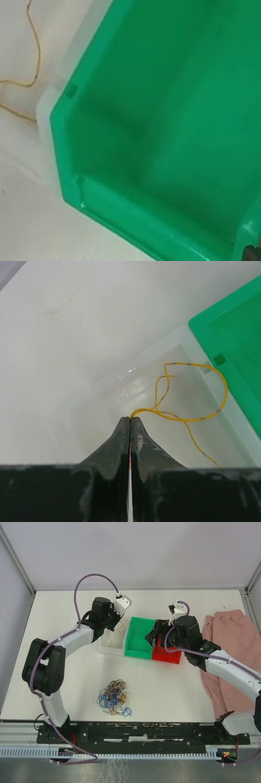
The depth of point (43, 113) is 0.293 m.
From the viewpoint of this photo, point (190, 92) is 0.344 m away.
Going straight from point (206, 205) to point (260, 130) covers 0.051 m.
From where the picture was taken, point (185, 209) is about 0.327 m away.
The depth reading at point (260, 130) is 0.321 m.
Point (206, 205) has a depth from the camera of 0.322 m.
